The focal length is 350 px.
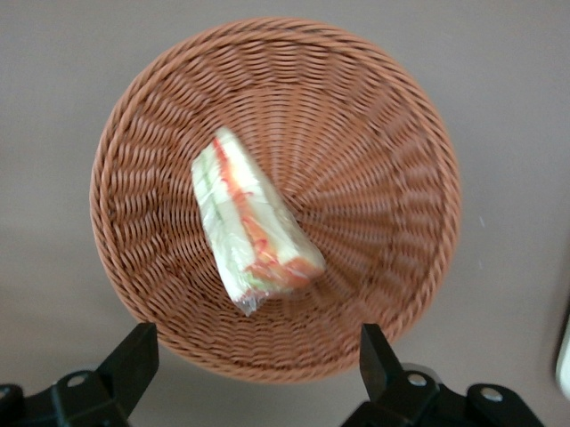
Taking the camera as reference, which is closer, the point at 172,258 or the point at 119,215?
the point at 119,215

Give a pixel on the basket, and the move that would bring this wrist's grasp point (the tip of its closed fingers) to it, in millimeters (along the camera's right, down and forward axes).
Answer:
[383,178], offset (97, -88, 143)

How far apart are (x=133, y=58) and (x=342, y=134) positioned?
0.638 feet

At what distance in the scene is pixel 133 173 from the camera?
285mm

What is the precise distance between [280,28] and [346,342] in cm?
25.7

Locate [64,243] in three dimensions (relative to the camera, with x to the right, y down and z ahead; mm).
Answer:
(-217, 24, 333)

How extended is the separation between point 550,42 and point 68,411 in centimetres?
40.3

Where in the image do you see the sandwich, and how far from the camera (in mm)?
[252, 222], 219 mm

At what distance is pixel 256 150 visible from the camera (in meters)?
0.305

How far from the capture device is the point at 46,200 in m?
0.325

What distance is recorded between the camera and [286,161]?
0.308m

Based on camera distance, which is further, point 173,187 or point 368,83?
point 173,187

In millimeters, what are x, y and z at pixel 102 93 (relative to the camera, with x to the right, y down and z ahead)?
(-164, -111, 306)

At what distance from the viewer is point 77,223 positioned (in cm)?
32.9

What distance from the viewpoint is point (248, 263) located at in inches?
7.96

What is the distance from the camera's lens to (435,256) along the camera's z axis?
27.7 centimetres

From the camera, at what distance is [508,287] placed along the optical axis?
1.114 feet

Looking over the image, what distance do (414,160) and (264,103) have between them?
134 mm

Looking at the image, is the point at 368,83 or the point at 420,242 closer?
the point at 368,83
